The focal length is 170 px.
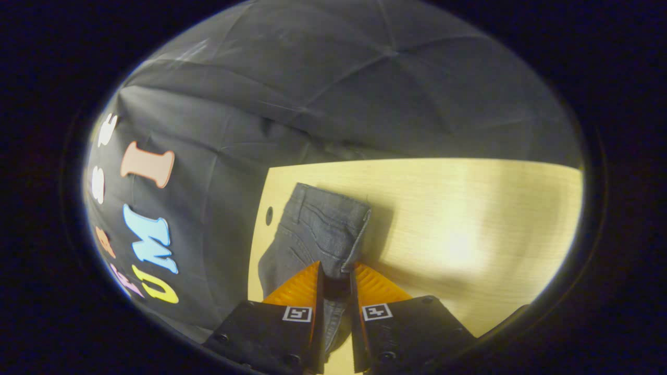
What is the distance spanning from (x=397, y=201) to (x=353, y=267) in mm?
92

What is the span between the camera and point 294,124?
0.60 m

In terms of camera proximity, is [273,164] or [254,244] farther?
[273,164]

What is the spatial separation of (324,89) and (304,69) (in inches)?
3.51

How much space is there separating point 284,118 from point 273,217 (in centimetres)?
42.4

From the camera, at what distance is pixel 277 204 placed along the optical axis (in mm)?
413

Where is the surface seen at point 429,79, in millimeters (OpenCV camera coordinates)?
(202, -269, 227)

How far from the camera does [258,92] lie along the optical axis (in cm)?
39.9

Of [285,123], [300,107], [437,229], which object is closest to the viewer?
[437,229]

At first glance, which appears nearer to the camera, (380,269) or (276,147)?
(380,269)

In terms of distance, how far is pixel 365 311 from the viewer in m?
0.06

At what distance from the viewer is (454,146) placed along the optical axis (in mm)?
426

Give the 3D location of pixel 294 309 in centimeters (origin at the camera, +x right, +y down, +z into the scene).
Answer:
(-2.0, 7.1, 6.6)

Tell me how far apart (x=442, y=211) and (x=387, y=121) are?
406 mm

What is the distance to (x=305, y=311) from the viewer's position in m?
0.07

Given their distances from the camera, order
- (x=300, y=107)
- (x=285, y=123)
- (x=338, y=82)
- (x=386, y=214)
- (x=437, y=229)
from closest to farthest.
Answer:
(x=437, y=229)
(x=386, y=214)
(x=338, y=82)
(x=300, y=107)
(x=285, y=123)

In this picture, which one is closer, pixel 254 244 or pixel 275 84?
pixel 275 84

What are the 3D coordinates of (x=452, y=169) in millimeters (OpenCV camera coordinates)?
(117, -25, 132)

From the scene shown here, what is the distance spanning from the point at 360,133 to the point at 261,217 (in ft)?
1.55

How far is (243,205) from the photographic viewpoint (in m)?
0.63

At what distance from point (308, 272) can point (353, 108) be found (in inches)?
18.34

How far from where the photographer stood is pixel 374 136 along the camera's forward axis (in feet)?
1.78

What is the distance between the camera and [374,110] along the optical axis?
40.5 cm
